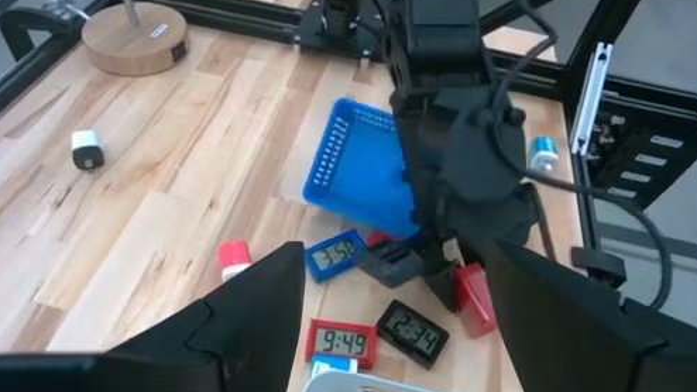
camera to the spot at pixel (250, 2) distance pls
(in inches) About 29.7in
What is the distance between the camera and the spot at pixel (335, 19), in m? About 0.681m
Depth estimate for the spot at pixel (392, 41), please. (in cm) About 36.4cm
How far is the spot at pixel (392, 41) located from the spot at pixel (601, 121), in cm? About 50.4cm
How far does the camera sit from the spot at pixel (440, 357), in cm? About 43.1cm
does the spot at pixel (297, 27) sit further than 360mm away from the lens Yep
